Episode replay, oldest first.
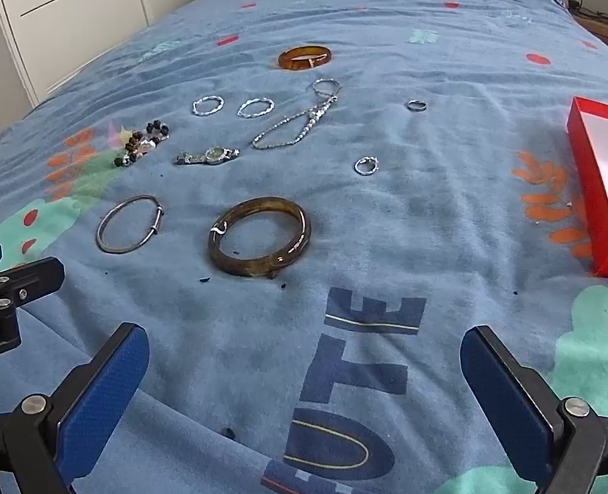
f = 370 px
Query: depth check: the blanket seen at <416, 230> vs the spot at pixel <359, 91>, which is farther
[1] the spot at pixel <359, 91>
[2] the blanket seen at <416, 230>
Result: 1
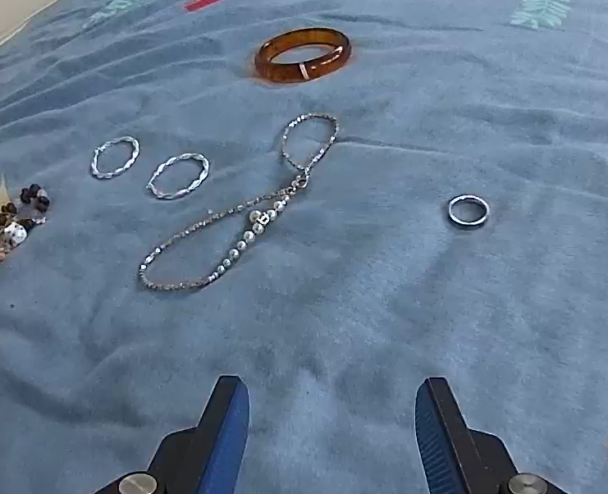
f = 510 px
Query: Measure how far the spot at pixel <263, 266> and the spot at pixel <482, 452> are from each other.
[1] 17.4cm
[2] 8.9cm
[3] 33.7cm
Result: 1
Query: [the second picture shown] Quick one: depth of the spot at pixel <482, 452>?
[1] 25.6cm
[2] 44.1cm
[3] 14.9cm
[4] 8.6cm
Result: 4
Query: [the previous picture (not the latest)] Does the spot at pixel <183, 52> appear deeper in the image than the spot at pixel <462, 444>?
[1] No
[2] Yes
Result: 2
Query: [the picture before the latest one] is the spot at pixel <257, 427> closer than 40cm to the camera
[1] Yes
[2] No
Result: 1
